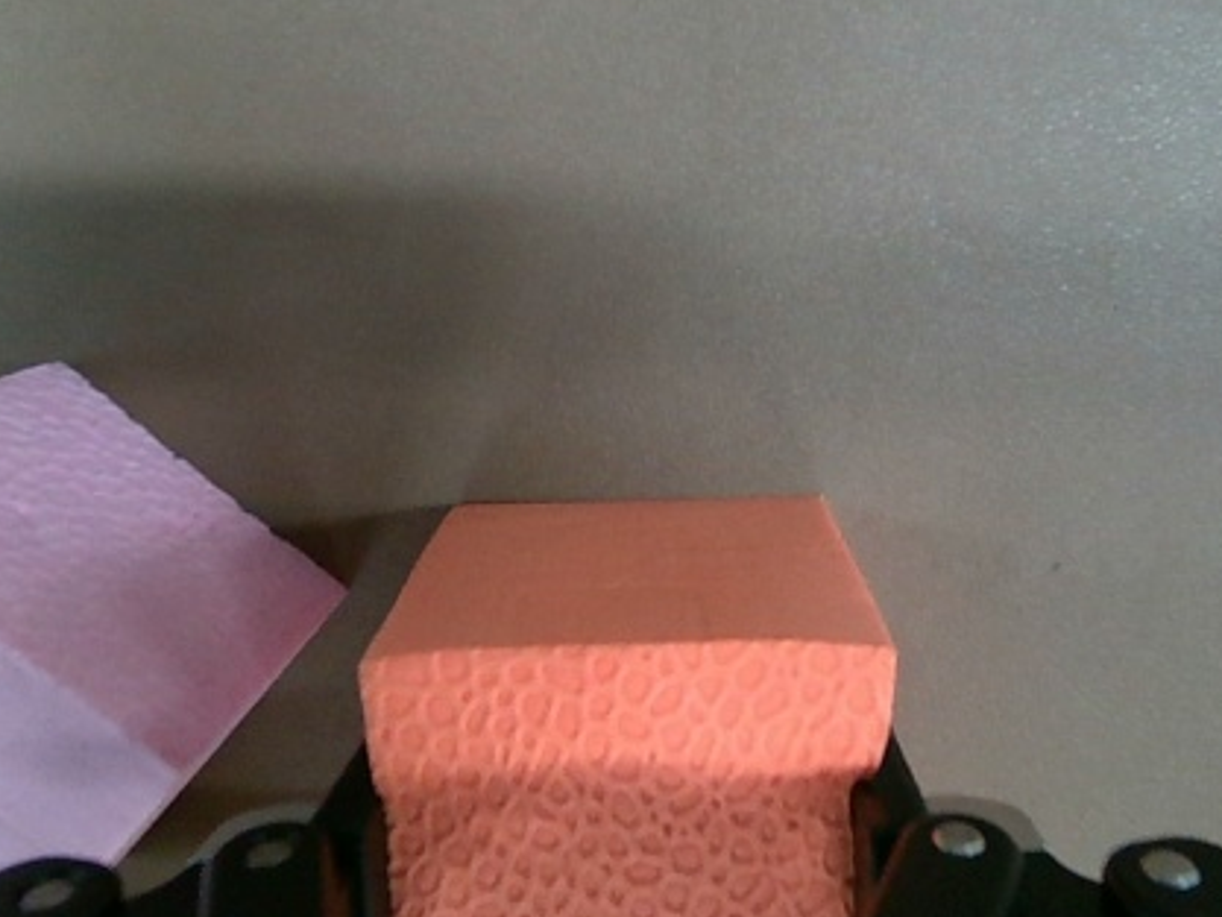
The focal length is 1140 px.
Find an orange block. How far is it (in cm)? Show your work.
Location: (628, 698)
Opposite edges: (373, 758), (877, 758)
Size in pixels = 877 - 373 = 504 px
Actual size ≈ 5.6 cm
Depth = focal length × actual size / size in pixels = 1140 × 5.6 / 504 = 12.7 cm
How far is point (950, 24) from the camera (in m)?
0.18
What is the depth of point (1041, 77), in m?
0.18
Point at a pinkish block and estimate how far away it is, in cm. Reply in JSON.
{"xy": [21, 616], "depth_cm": 13.0}
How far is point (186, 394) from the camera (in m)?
0.18
